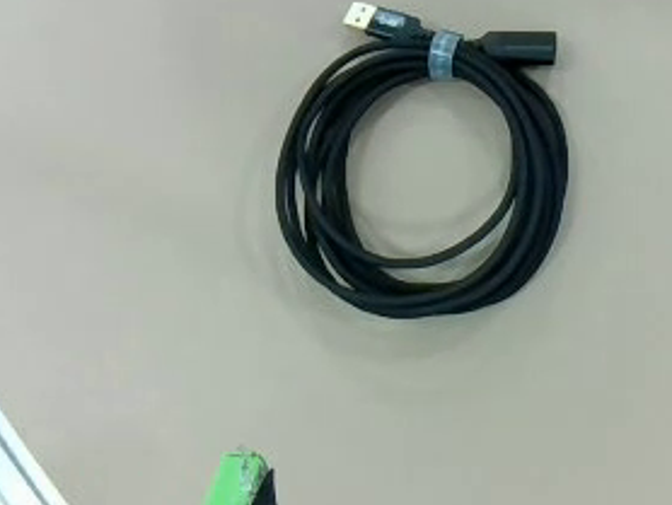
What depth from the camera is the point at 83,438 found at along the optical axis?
1.372ft

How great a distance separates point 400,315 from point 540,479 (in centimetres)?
9.4

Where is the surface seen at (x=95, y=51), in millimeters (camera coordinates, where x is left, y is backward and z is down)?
(126, -436, -102)

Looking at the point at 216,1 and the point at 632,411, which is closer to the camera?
the point at 632,411

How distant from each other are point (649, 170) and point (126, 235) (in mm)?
246

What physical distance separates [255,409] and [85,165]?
0.488ft

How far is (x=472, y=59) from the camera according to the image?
0.367 metres

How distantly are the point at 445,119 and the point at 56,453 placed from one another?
0.822 feet

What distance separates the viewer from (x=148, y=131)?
1.390 feet

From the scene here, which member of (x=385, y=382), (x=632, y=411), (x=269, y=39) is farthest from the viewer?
(x=269, y=39)

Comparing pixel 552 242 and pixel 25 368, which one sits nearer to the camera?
pixel 552 242

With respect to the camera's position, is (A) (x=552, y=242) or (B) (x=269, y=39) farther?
(B) (x=269, y=39)

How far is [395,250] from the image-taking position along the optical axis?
0.387m

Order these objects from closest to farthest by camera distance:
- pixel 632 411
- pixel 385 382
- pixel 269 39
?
1. pixel 632 411
2. pixel 385 382
3. pixel 269 39

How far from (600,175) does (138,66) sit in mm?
231

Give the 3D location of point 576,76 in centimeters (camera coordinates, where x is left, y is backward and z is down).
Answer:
(-10.5, -37.3, -7.9)

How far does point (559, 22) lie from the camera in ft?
1.238

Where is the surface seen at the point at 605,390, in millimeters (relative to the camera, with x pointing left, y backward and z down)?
(-113, -358, 59)

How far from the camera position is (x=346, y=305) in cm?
39.0

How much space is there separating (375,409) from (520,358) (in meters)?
0.068

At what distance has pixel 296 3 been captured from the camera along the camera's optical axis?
1.346 ft

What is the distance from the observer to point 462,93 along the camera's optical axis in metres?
0.385

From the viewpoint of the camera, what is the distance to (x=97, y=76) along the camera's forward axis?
1.425 feet
